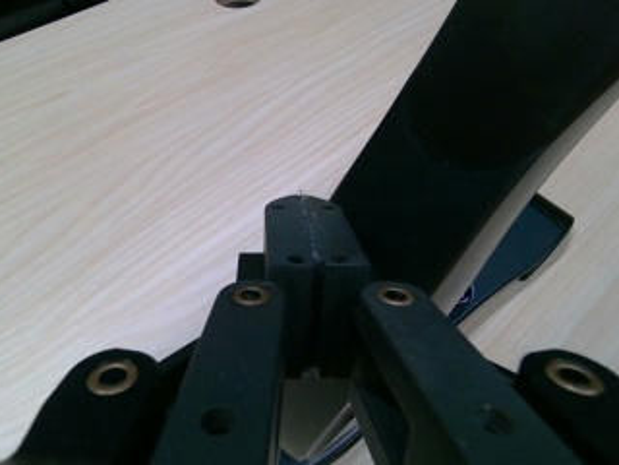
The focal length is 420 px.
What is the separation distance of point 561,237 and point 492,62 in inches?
8.16

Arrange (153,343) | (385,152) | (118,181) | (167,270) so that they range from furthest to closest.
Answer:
(118,181)
(167,270)
(153,343)
(385,152)

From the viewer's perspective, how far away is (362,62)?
0.375m

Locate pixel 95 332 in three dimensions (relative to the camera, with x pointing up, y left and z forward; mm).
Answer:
(-56, 119, 223)

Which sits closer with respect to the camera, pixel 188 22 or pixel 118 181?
pixel 118 181

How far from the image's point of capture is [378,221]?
0.108m

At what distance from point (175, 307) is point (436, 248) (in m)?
0.178

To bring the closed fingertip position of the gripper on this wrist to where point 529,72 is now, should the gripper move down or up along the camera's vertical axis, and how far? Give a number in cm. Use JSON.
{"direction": "up", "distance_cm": 3.3}

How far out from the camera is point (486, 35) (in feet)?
0.294

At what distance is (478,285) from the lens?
0.788 feet

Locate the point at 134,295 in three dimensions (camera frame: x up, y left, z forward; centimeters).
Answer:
(-3.7, 10.2, 23.7)

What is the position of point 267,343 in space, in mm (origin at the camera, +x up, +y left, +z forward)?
(-17, 6, 64)

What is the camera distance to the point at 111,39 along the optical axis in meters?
0.378

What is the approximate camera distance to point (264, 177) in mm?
294

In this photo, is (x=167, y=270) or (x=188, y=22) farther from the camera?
(x=188, y=22)

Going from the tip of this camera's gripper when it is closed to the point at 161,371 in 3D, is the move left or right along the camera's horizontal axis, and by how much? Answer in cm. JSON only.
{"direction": "left", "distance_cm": 2.3}

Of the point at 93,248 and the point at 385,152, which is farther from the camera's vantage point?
the point at 93,248

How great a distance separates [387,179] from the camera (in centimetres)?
10.5

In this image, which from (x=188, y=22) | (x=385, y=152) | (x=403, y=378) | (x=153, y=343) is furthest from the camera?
(x=188, y=22)

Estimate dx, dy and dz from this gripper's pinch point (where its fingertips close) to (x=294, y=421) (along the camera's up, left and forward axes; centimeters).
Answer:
(-5.1, 0.4, 0.6)

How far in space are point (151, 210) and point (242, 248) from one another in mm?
69

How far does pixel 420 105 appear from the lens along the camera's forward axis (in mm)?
99

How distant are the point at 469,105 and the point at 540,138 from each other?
1.6 centimetres

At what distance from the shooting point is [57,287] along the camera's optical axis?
0.236 m

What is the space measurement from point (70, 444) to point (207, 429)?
16 millimetres

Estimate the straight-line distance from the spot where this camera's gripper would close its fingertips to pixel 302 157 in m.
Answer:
0.202
